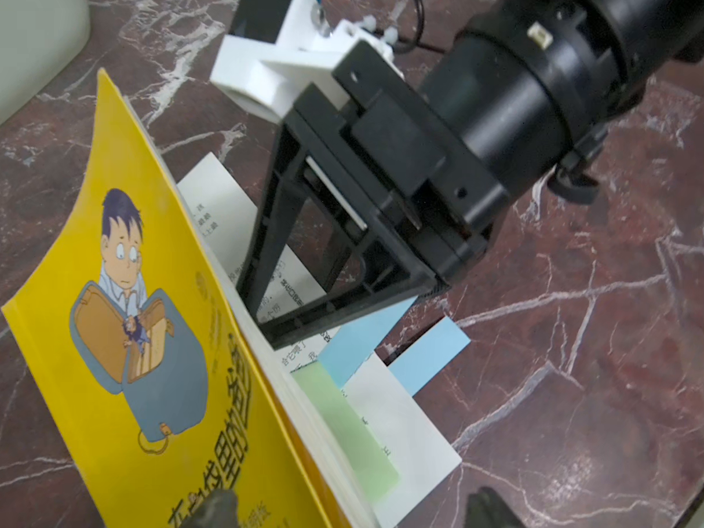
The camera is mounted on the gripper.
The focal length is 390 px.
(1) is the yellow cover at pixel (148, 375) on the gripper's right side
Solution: No
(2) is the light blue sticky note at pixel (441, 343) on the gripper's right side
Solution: Yes
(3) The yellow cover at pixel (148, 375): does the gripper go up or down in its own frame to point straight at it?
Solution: To aim directly at the yellow cover at pixel (148, 375), the end effector must shift, in its own frame, down.
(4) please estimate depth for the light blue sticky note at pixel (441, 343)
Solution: About 22.7cm.
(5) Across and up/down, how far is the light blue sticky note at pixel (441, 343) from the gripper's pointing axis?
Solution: Move the gripper 5.4cm to the right and 4.4cm down.
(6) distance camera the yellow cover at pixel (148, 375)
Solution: Close to 16.7cm.
